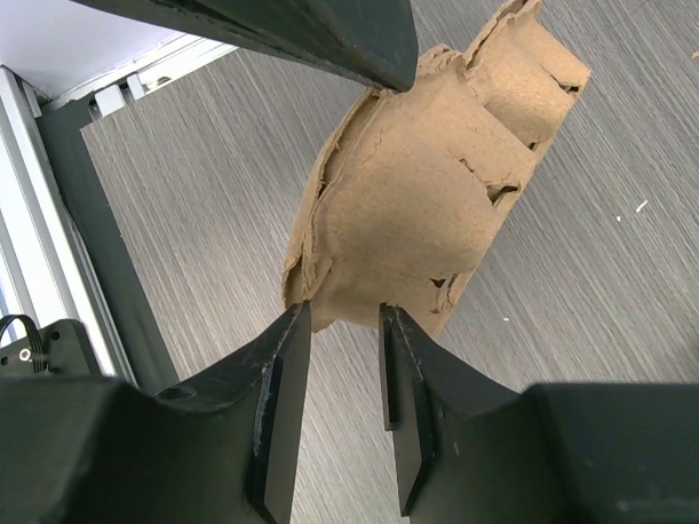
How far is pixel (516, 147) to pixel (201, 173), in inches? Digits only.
9.6
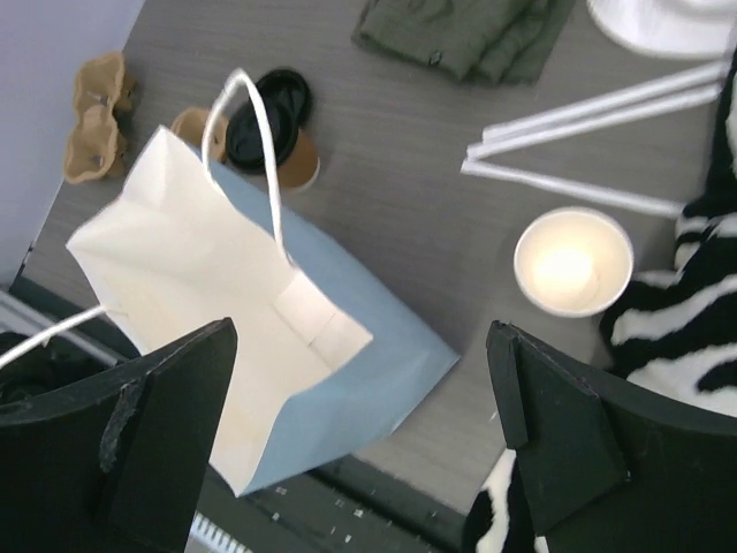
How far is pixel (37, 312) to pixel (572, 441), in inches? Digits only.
32.2
